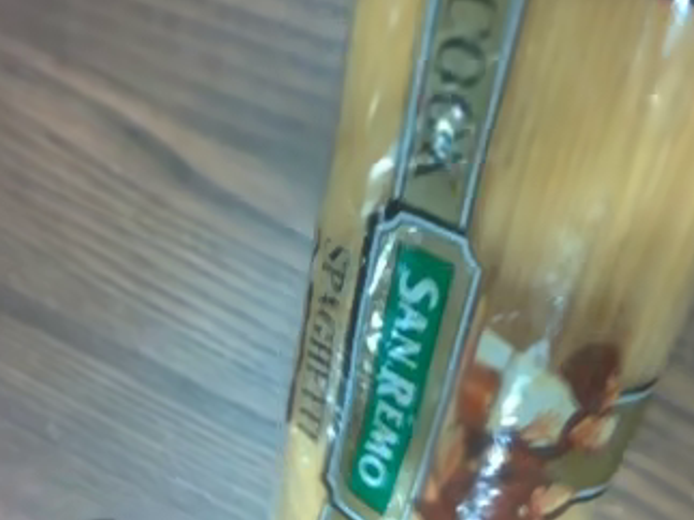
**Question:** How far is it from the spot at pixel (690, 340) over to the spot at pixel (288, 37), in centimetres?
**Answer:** 11.9

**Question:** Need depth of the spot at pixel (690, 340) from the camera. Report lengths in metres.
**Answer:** 0.163

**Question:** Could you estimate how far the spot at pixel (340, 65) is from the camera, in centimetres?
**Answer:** 16.2

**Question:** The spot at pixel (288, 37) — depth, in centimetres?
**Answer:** 16.3

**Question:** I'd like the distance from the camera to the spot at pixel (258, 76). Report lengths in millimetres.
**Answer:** 168

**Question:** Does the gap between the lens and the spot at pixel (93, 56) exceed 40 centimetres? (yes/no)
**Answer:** No.

